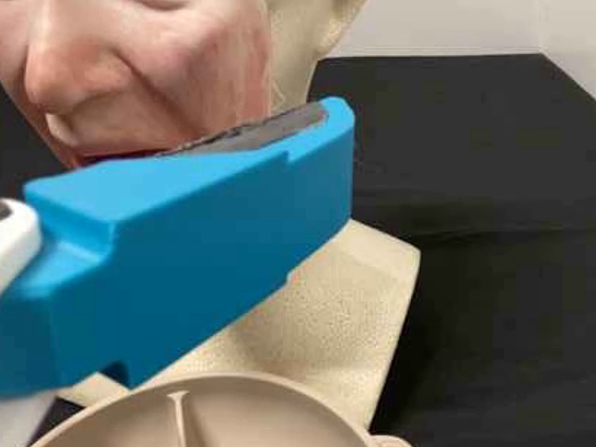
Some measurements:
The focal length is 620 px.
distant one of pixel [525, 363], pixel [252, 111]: pixel [525, 363]
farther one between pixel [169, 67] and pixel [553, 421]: pixel [553, 421]
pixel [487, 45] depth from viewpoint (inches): 39.1
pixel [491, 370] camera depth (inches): 15.4
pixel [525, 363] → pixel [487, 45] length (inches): 28.8
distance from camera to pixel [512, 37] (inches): 38.7
